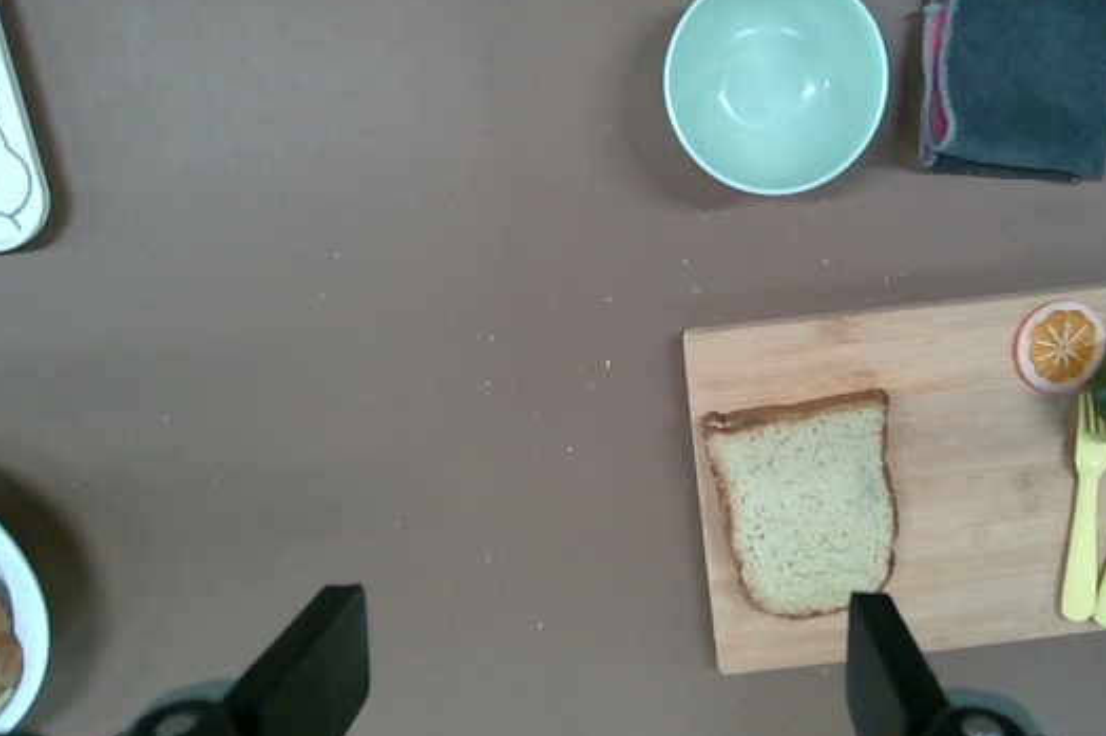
### Find the distance between the orange slice at pixel (1064, 336) and the cutting board at pixel (980, 446). [cm] Answer in JSON.
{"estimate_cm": 8.6}

### Do you know how wide the orange slice at pixel (1064, 336) is? [cm] Answer in JSON.
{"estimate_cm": 5.9}

### Let me know the depth of the orange slice at pixel (1064, 336). [cm] Answer in JSON.
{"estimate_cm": 50.2}

